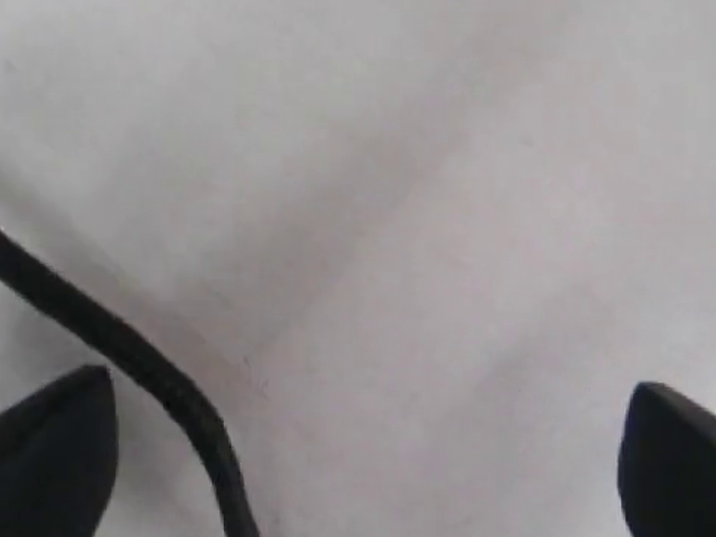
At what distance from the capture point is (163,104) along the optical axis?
134 mm

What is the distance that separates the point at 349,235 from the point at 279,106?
3.0cm

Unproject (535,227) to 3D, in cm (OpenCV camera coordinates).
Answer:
(4.0, -0.9, 16.5)

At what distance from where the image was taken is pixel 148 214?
14.0 centimetres

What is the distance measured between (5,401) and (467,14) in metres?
0.118

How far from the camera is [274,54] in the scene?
0.137m

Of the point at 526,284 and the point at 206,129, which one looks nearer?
the point at 206,129

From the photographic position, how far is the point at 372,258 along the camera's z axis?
15.6cm

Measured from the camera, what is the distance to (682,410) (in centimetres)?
10.7

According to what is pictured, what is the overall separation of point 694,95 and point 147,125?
0.120 meters

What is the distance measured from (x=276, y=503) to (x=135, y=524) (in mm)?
30

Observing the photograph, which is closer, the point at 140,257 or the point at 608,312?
the point at 140,257

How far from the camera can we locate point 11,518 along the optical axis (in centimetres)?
9.0

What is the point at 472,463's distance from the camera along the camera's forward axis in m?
0.178

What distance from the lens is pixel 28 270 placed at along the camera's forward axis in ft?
0.438

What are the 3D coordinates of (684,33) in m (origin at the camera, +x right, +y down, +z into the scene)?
(0.072, -0.052, 0.161)

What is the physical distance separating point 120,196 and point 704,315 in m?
0.143

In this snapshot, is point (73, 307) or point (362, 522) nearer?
point (73, 307)

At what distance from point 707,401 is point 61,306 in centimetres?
15.9

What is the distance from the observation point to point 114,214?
13.8cm

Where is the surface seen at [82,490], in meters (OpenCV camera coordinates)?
(-0.041, 0.033, 0.110)
